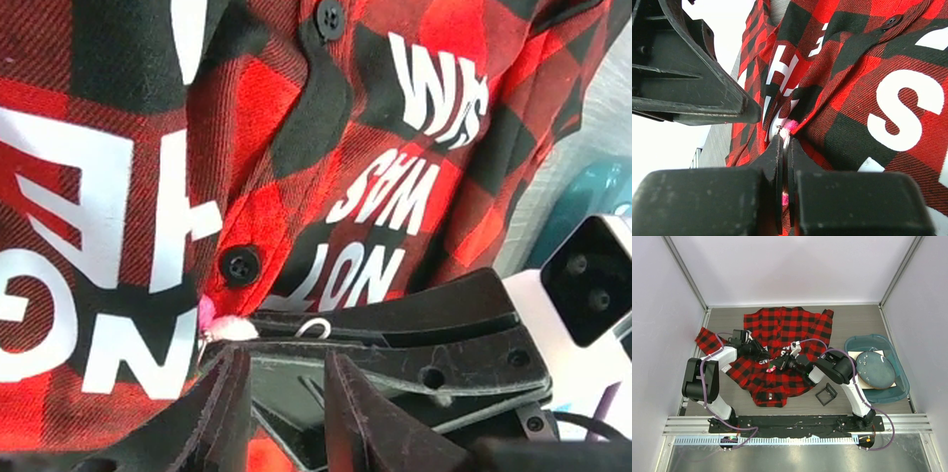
- What's the along-axis gap between the gripper tips and the brooch seen at x=234, y=328?
- 1.9 cm
- Tell me the sideways offset of the brooch seen at x=234, y=328 relative to the end effector.
- 1.6 cm to the left
- Are the gripper and the shirt seen at x=438, y=30 aligned to within 4 cm?
- no
- How far forward along the gripper's axis does the shirt seen at x=438, y=30 sit relative to the gripper's fingertips?
- 13.6 cm
